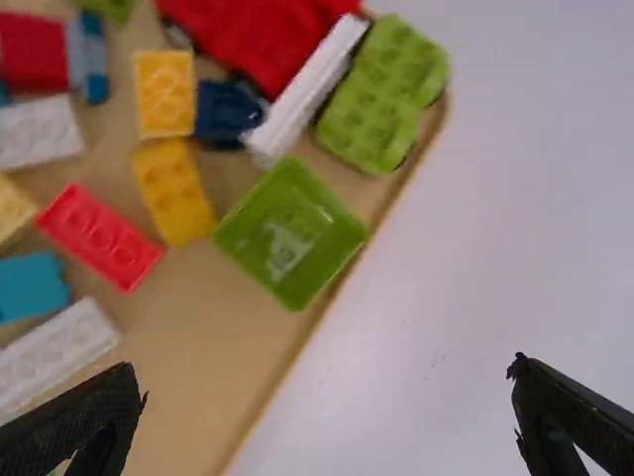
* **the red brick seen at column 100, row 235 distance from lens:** 22 centimetres.
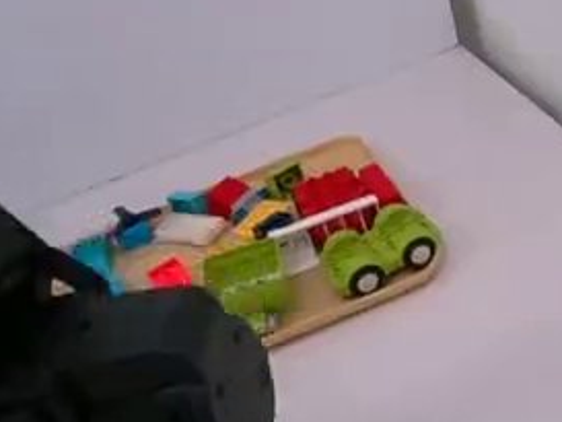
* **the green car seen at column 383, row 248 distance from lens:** 64 centimetres.
